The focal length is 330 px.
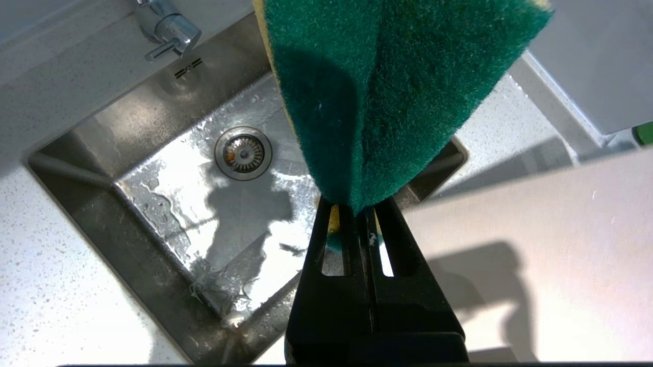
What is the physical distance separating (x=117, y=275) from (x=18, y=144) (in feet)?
0.70

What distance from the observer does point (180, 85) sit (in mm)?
554

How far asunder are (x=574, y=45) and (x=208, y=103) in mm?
628

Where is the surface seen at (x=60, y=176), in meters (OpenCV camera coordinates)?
(-0.381, -0.017, 0.478)

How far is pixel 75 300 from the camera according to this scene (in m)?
0.41

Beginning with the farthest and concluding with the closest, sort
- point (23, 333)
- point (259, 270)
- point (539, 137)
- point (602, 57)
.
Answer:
1. point (259, 270)
2. point (539, 137)
3. point (602, 57)
4. point (23, 333)

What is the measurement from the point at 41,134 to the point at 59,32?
0.450 feet

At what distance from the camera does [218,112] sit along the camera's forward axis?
2.344 feet

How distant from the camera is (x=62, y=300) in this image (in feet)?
1.32

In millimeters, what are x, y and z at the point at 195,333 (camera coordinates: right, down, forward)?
(-191, 214, 488)

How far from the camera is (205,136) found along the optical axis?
70.3 centimetres

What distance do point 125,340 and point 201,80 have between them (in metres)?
0.42

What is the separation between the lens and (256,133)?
28.46 inches

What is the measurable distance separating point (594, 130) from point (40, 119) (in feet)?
2.69

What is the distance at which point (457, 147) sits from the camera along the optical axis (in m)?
0.52

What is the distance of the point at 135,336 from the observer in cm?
41.1

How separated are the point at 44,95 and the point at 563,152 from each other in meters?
0.80

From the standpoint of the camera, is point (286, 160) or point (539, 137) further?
point (286, 160)

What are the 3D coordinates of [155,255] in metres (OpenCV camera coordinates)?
(-0.300, 0.120, 0.589)

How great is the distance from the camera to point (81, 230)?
42.8cm

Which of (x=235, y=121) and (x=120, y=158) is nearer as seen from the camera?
(x=120, y=158)

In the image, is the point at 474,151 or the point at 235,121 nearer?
the point at 474,151

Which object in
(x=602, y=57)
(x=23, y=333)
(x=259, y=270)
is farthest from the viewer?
(x=259, y=270)
